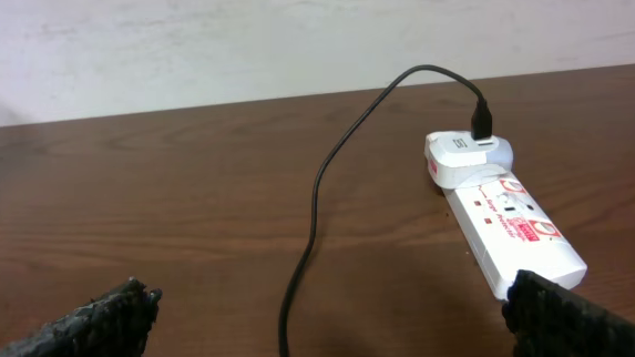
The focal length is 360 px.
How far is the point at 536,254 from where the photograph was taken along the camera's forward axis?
0.254 meters

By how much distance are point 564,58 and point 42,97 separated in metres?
0.859

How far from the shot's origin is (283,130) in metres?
0.509

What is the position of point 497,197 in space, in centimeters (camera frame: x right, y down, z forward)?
(15.4, 1.7, 30.6)

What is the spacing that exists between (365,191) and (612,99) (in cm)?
38.7

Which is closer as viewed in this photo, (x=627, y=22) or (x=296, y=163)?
(x=296, y=163)

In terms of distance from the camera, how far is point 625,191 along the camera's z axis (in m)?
0.336

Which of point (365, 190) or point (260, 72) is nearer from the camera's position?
point (365, 190)

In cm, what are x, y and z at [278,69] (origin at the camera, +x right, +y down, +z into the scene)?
(-6.2, -17.5, 57.7)

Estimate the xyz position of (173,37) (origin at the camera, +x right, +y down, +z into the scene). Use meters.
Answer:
(-0.220, -0.215, 0.547)

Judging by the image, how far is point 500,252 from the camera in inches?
10.25

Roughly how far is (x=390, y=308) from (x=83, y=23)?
587mm

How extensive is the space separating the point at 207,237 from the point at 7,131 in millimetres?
527

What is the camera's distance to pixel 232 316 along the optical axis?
270 mm

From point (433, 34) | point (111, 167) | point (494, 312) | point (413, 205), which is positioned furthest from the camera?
point (433, 34)

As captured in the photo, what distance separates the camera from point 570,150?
1.309 feet

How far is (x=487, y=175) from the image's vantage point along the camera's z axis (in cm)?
31.6

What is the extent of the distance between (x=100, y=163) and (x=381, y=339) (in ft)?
1.443

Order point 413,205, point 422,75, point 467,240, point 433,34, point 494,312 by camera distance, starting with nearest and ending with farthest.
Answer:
point 494,312 < point 467,240 < point 413,205 < point 433,34 < point 422,75

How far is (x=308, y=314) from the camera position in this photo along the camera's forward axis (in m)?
0.265

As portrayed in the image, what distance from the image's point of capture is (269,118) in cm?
54.8

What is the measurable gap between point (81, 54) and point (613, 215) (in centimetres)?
71.5

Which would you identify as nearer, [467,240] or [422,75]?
[467,240]
